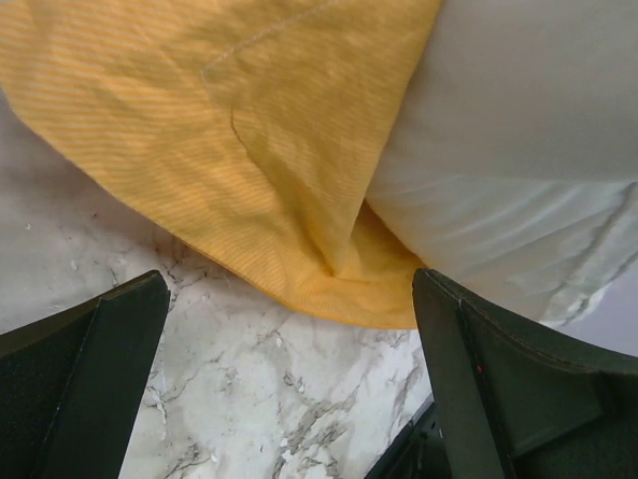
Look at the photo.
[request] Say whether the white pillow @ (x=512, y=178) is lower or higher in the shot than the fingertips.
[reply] The white pillow @ (x=512, y=178) is higher in the shot.
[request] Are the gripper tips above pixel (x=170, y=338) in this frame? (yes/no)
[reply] Yes.
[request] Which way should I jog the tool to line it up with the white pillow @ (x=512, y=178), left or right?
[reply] With the gripper as reference, the white pillow @ (x=512, y=178) sits to the right.
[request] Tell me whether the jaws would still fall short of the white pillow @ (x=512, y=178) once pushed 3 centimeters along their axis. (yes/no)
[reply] Yes
